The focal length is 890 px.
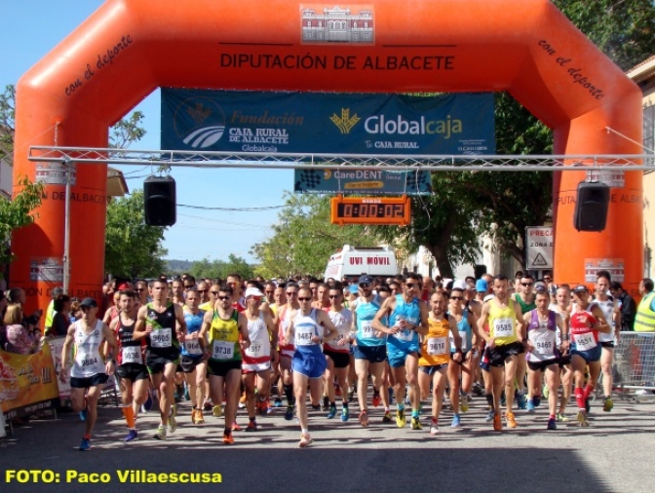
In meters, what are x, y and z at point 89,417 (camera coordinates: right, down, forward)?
(-2.59, 1.86, 9.65)

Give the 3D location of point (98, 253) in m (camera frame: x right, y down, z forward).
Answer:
(-3.85, 0.12, 14.96)

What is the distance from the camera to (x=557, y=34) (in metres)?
14.6

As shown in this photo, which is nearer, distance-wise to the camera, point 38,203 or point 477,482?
point 477,482

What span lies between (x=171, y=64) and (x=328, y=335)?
253 inches

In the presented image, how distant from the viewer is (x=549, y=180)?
2552 centimetres

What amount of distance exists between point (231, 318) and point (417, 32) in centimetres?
662

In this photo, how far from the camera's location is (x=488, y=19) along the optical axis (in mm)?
14594

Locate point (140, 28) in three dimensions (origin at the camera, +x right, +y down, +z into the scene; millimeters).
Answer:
(-3004, -3506, 14281)

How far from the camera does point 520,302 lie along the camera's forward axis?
12867mm

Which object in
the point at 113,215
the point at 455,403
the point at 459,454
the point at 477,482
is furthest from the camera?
the point at 113,215

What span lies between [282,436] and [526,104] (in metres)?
8.30

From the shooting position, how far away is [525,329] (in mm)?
11055

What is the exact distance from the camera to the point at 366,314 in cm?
1198

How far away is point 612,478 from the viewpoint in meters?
7.88

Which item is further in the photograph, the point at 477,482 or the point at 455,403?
the point at 455,403

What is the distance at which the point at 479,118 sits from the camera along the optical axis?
52.1 ft

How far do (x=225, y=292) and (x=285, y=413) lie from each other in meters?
2.87

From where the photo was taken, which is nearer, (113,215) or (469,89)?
(469,89)

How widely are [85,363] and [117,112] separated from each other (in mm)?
6545

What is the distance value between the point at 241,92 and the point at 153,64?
162cm

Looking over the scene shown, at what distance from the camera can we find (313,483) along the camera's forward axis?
769 centimetres

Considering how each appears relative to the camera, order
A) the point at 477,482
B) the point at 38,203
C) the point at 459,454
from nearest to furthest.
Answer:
the point at 477,482, the point at 459,454, the point at 38,203
